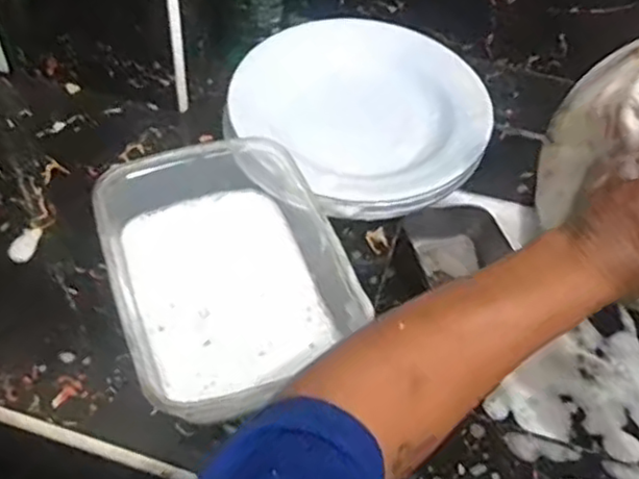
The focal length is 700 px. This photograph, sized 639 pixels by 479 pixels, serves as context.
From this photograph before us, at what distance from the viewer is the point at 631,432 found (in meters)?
0.658

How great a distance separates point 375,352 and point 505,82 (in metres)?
0.510

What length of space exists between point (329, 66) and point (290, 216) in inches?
8.15

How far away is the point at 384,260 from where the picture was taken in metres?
0.658

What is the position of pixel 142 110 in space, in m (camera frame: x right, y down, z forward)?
(-0.190, -0.138, 0.744)

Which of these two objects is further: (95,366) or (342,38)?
(342,38)

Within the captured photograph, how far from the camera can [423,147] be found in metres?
0.689

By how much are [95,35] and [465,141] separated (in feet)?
1.274

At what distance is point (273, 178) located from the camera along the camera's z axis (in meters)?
0.642

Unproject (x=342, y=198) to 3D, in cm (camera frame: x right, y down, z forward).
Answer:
(2.0, -3.7, 62.4)

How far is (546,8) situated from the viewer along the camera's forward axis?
0.773 m

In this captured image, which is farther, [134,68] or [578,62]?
[578,62]

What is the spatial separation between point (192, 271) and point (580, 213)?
1.042ft

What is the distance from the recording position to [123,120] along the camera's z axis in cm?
73.5

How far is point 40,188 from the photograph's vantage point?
67.1 centimetres

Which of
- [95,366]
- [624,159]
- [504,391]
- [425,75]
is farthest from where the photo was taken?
[425,75]

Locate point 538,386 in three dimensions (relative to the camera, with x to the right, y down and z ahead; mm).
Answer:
(210, 142, 683)

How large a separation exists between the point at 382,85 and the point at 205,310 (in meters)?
0.316

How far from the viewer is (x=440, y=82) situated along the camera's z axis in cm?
73.0

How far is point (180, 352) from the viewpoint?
55.1cm

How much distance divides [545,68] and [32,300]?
606 millimetres

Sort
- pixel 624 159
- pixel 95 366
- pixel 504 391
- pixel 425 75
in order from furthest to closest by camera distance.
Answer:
pixel 425 75, pixel 504 391, pixel 95 366, pixel 624 159
